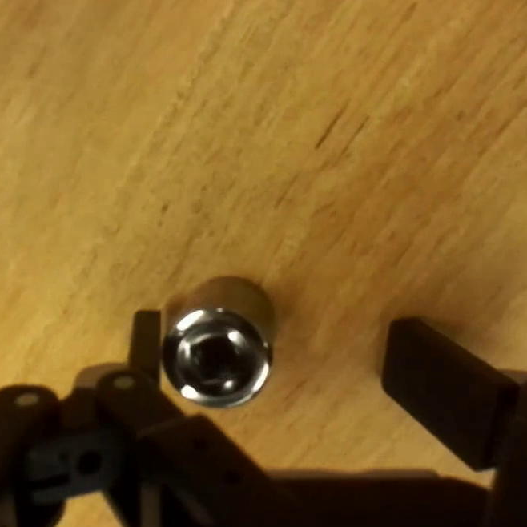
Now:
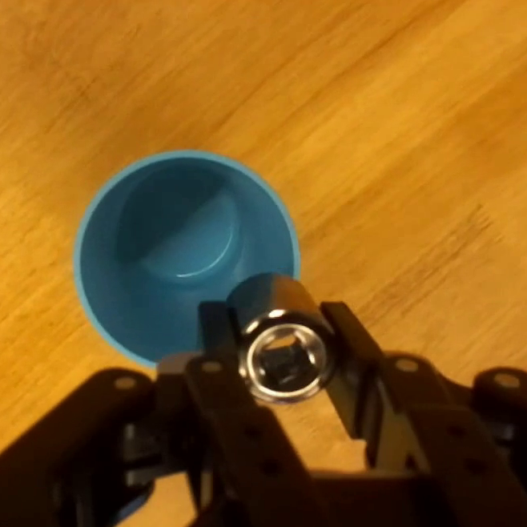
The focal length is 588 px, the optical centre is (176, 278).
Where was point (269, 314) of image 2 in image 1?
moved
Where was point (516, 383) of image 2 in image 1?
on the gripper
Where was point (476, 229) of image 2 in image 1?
out of view
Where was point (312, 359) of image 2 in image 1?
moved
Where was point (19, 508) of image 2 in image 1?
on the gripper
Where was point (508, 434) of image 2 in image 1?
on the gripper
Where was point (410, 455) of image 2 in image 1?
on the gripper
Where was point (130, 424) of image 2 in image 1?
on the gripper
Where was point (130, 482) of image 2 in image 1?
on the gripper
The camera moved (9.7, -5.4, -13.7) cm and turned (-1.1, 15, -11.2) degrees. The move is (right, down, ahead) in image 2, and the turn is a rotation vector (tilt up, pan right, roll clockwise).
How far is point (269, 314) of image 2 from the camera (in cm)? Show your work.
Match in image 1: it moved, so can't triangulate
Depth ≈ 15.6 cm
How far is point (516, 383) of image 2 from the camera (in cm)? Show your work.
Match in image 1: it moves with the camera, so can't triangulate
Depth ≈ 12.0 cm
